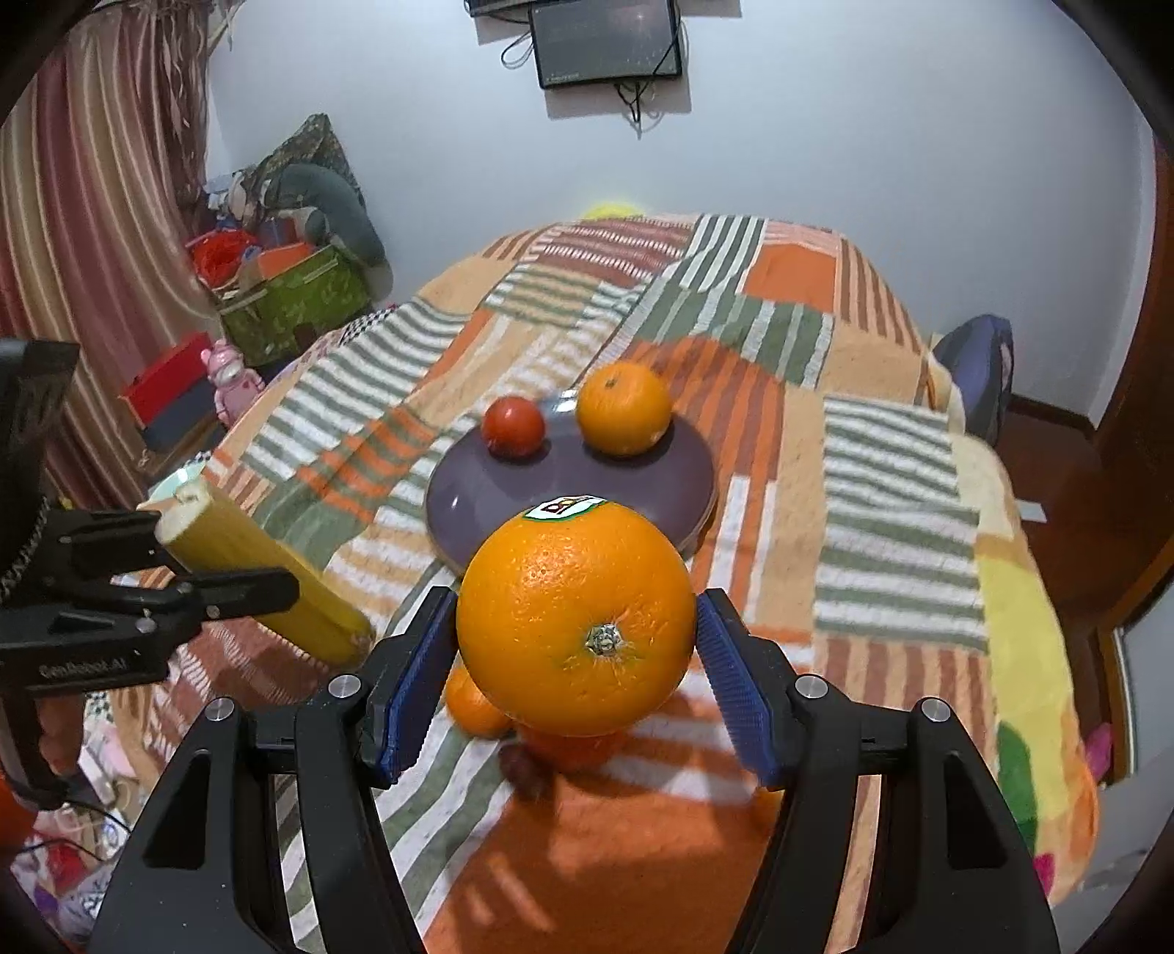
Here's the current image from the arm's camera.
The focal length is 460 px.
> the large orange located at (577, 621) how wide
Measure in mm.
57 millimetres
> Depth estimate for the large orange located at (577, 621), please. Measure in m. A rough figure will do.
0.09 metres
